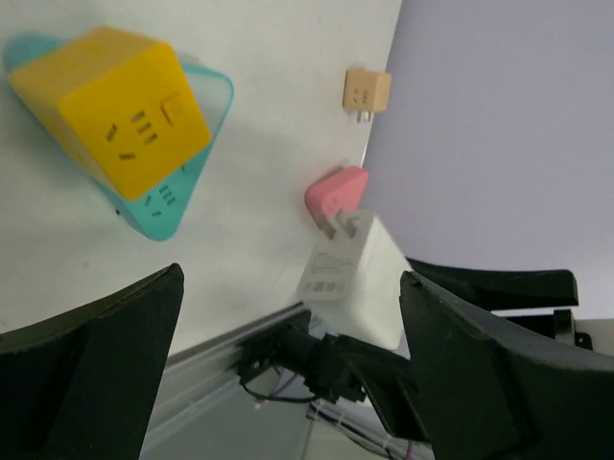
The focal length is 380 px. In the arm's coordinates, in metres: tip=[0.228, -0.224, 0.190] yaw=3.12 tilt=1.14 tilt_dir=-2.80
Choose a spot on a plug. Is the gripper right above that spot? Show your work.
Plug: at (350, 280)
Where the gripper would land: (19, 188)
Error right in the picture ≈ 0.024 m
Error up in the picture ≈ -0.012 m
Picture right, in the arm's axes = (cos(yaw), sin(yaw)) = (cos(3.12), sin(3.12)) = (-1.000, 0.022)
Picture up, in the arm's axes = (-sin(yaw), cos(yaw)) = (-0.022, -1.000)
Move = error right × picture right + error up × picture up = 0.024 × (-1.000, 0.022) + (-0.012) × (-0.022, -1.000) = (-0.024, 0.013) m
Target = tip + move = (0.228, -0.224) + (-0.024, 0.013) = (0.204, -0.211) m
Length of the move = √((-0.024)² + 0.013²) = 0.027 m
Lined up (within 0.02 m)? 0.027 ≥ 0.02, so no
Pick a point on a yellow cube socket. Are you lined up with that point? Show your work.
Yellow cube socket: at (111, 95)
Where the gripper would land: (19, 188)
Error right in the picture ≈ 0.010 m
Error up in the picture ≈ 0.059 m
Picture right, in the arm's axes = (cos(yaw), sin(yaw)) = (cos(3.12), sin(3.12)) = (-1.000, 0.022)
Picture up, in the arm's axes = (-sin(yaw), cos(yaw)) = (-0.022, -1.000)
Move = error right × picture right + error up × picture up = 0.010 × (-1.000, 0.022) + 0.059 × (-0.022, -1.000) = (-0.011, -0.059) m
Target = tip + move = (0.228, -0.224) + (-0.011, -0.059) = (0.217, -0.283) m
Length of the move = √((-0.011)² + (-0.059)²) = 0.060 m
Lined up (within 0.02 m)? 0.060 ≥ 0.02, so no
